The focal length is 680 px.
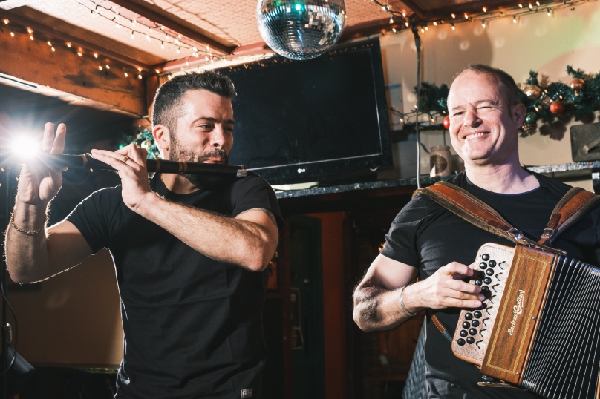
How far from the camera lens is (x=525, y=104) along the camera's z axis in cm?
359

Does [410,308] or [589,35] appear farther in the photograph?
[589,35]

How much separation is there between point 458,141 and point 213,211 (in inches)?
31.1

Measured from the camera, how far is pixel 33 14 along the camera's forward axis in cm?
382

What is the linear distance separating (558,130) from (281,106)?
61.8 inches

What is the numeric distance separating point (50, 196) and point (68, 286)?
3.31 metres

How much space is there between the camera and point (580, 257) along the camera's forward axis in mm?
1971

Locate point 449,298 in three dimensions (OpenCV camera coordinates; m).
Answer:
(0.39, 0.26, 1.74)

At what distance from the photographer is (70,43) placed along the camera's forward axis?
164 inches

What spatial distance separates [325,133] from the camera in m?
3.96

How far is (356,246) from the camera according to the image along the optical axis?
6182 millimetres

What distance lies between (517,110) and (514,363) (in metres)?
0.87

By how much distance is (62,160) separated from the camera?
2.00m

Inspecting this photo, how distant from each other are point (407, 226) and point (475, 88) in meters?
0.49

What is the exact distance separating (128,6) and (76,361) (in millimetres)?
2669

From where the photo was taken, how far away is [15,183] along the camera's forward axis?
15.4ft

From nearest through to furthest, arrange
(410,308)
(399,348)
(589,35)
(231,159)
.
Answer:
(410,308) < (589,35) < (231,159) < (399,348)

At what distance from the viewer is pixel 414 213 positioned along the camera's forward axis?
84.2 inches

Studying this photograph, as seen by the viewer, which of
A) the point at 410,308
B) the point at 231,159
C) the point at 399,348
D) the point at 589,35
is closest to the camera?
the point at 410,308

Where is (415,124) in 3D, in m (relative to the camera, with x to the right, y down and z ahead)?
(0.67, -0.43, 3.95)

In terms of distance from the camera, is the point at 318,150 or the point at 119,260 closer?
the point at 119,260

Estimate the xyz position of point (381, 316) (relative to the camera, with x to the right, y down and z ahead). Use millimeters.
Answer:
(244, 351, 2034)

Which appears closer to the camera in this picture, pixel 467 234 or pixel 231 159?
pixel 467 234
